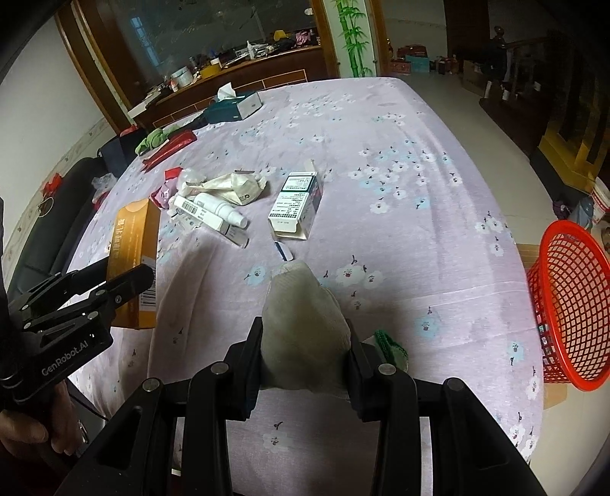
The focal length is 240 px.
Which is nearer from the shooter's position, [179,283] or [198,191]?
[179,283]

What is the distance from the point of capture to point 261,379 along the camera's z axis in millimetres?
85

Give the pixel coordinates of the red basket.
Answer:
(568, 301)

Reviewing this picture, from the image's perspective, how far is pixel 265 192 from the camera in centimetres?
31.2

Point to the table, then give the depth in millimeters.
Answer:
[400, 191], 256 millimeters

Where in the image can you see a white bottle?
[223,210]

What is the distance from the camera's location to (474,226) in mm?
201

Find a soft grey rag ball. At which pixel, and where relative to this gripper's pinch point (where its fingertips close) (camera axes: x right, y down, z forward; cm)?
(305, 328), offset (0.1, -1.1, -4.2)

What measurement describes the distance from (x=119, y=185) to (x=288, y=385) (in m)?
0.77

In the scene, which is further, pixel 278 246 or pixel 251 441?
pixel 278 246

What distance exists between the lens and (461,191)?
229mm

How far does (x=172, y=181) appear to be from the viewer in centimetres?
33.2

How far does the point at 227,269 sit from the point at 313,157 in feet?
0.70

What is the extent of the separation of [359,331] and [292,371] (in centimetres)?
11.5

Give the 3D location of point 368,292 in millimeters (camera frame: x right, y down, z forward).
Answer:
(60, 26, 202)

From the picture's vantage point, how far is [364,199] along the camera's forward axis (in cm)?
26.2

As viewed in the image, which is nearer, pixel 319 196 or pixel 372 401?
pixel 372 401

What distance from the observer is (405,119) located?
1.143 ft

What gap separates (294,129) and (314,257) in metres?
0.30

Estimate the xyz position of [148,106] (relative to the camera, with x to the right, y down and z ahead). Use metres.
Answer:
(-0.876, -0.901, 0.901)

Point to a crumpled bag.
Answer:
[233, 187]

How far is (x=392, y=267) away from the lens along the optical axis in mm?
209
